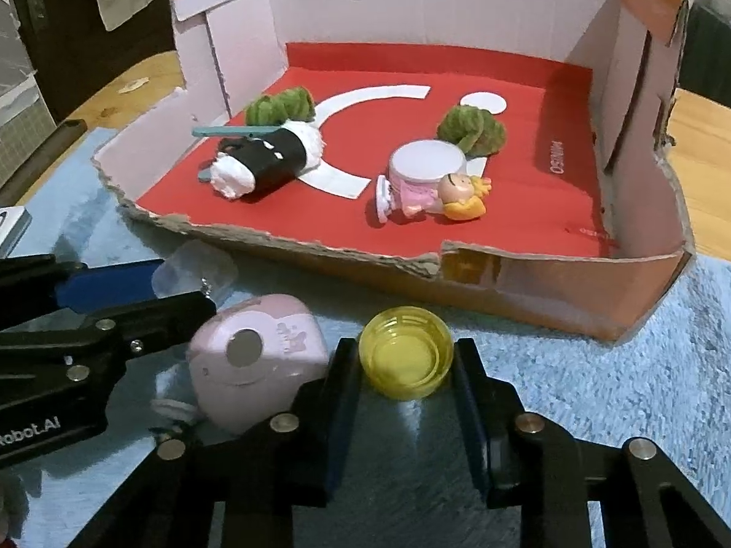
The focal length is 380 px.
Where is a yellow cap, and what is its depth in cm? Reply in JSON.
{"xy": [407, 369], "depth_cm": 11.7}
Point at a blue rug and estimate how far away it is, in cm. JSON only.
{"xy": [714, 384], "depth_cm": 11.0}
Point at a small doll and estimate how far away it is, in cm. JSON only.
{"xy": [445, 188], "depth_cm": 16.0}
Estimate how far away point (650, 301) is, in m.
0.103
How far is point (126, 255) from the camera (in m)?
0.176
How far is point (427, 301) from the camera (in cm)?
14.6
